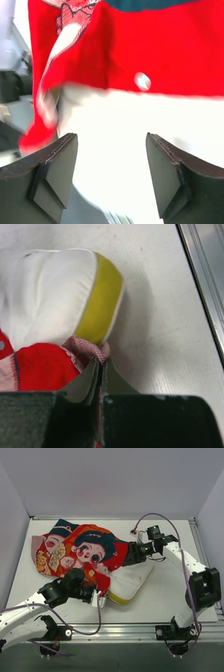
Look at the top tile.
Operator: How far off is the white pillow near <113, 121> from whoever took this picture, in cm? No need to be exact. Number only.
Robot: 25
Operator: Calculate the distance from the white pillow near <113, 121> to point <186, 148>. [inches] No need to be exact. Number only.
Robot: 4
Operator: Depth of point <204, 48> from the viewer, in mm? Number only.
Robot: 159
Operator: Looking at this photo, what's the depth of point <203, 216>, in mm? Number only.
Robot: 66
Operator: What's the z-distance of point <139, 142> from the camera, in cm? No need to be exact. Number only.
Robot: 23
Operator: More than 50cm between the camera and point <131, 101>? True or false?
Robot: false
